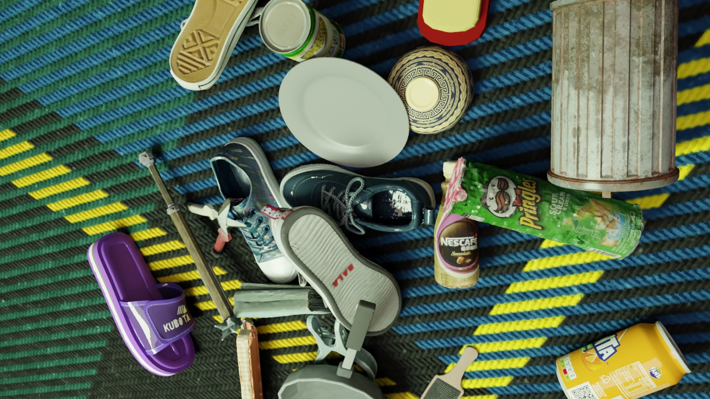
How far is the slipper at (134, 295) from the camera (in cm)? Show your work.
Edge pixels: (115, 232), (177, 373)
Real size across the view ≈ 25.9 cm
Size in pixels = √((177 - 115)² + (373 - 232)²) = 154 px
Focal length ≈ 510 px
Depth = focal length × real size / size in pixels = 510 × 25.9 / 154 = 85.8 cm
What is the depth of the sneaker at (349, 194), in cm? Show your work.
Edge pixels: (280, 189), (434, 213)
Real size across the view ≈ 21.3 cm
Size in pixels = √((434 - 280)² + (213 - 189)²) = 156 px
Depth = focal length × real size / size in pixels = 510 × 21.3 / 156 = 69.6 cm
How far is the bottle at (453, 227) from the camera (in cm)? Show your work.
Edge pixels: (454, 160), (454, 288)
Real size across the view ≈ 17.1 cm
Size in pixels = 288 - 160 = 128 px
Depth = focal length × real size / size in pixels = 510 × 17.1 / 128 = 68.1 cm
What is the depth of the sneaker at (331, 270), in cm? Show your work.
Edge pixels: (266, 205), (389, 328)
Real size across the view ≈ 24.7 cm
Size in pixels = √((389 - 266)² + (328 - 205)²) = 174 px
Depth = focal length × real size / size in pixels = 510 × 24.7 / 174 = 72.4 cm
